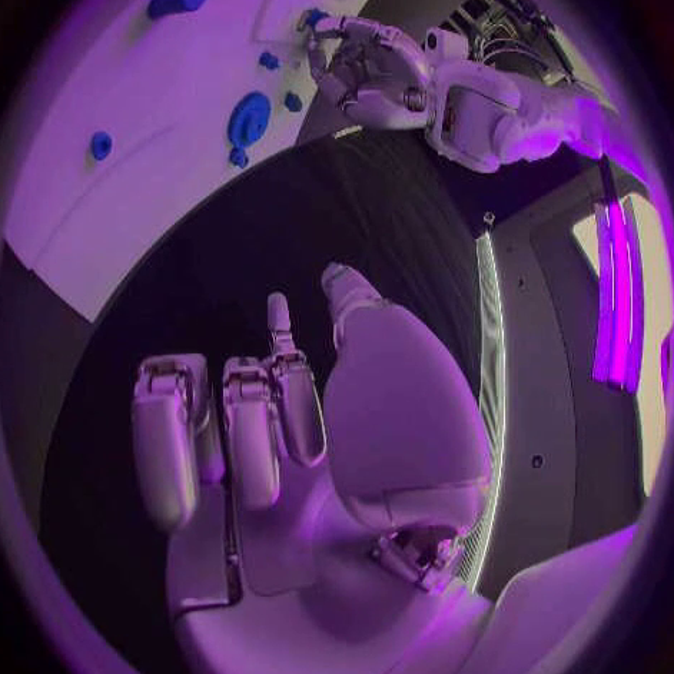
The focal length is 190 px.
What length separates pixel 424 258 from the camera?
119.0 cm

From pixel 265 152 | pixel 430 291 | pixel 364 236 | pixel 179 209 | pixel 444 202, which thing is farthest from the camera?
pixel 444 202

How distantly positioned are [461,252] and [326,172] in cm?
161.7

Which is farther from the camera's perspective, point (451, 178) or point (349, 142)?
point (451, 178)

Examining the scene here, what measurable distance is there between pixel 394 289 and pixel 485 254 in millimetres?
2082

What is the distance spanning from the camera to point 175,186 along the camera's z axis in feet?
0.444

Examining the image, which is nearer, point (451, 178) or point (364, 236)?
point (364, 236)

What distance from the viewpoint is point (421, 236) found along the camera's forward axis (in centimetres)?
123.2

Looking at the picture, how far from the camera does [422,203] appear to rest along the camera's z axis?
1398 mm

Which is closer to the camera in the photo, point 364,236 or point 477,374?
point 364,236

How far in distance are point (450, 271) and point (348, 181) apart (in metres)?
1.036

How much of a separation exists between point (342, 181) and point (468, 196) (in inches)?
90.11

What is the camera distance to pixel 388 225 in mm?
1023

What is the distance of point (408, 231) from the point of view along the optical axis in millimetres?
1142

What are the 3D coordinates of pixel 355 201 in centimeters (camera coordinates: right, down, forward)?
(9.8, -55.5, 89.4)

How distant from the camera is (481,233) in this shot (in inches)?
87.52

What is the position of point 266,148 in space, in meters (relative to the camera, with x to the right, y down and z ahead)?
(-0.108, -0.239, 0.236)

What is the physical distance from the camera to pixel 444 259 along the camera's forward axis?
1392 millimetres

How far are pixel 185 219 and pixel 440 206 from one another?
84.06 inches

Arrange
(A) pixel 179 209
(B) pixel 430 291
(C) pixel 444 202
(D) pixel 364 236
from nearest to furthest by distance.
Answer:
(A) pixel 179 209 < (D) pixel 364 236 < (B) pixel 430 291 < (C) pixel 444 202

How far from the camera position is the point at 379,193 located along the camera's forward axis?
3.435 ft

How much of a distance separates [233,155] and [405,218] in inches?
48.56

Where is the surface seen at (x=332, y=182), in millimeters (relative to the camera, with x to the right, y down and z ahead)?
(-16, -599, 823)
